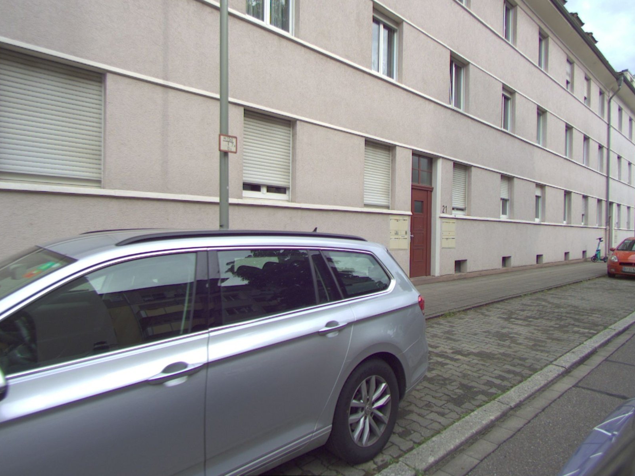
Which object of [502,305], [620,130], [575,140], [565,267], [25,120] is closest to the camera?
[25,120]

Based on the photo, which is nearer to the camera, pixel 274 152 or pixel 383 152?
pixel 274 152

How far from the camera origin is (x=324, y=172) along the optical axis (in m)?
7.95

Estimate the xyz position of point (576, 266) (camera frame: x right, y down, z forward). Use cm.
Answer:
(1089, 114, 1750)

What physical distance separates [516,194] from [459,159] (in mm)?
4375

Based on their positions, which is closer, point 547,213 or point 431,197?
point 431,197

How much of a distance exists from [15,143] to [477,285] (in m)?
10.1

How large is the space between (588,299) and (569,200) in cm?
1233

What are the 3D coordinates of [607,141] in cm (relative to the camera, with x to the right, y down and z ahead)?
(1667, -539, 2395)

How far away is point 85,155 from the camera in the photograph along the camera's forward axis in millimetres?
5051

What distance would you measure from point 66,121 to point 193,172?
1795 millimetres

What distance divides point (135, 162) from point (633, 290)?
1284 cm

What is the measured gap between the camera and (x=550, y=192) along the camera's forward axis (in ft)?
56.7

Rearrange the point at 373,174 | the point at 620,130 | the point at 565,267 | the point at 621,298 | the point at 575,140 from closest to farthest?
the point at 373,174 → the point at 621,298 → the point at 565,267 → the point at 575,140 → the point at 620,130

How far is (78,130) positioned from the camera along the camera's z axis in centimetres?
495

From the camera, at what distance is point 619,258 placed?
14.9m

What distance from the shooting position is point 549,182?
17197 millimetres

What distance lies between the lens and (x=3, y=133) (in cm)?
442

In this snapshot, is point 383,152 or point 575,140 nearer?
point 383,152

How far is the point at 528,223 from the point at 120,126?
1500 centimetres

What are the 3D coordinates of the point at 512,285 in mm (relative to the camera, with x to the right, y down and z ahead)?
(5220, 1211, 10992)

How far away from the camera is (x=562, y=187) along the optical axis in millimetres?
18271

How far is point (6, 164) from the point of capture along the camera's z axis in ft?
14.6
